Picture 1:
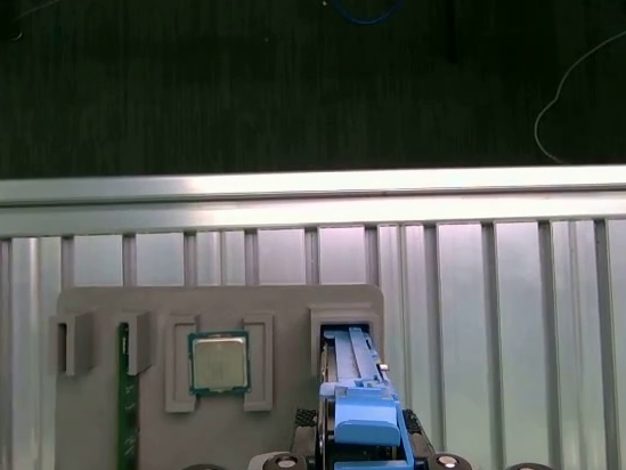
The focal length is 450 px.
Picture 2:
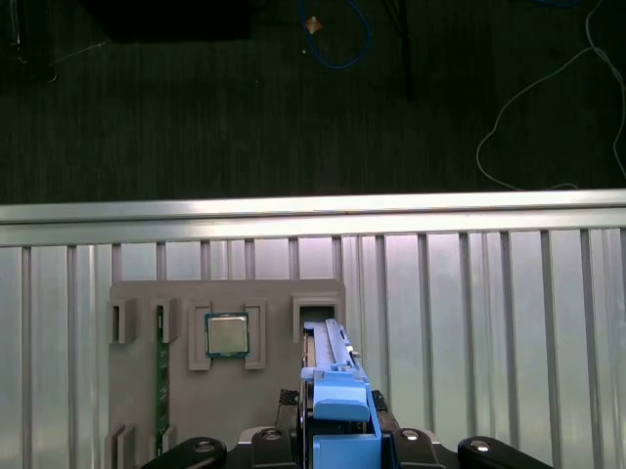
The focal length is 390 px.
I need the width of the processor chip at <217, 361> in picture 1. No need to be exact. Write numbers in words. Four centimetres
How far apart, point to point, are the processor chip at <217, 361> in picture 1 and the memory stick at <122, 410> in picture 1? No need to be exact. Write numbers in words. Six centimetres
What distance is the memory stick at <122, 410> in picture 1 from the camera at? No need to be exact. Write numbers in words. Twenty-six centimetres
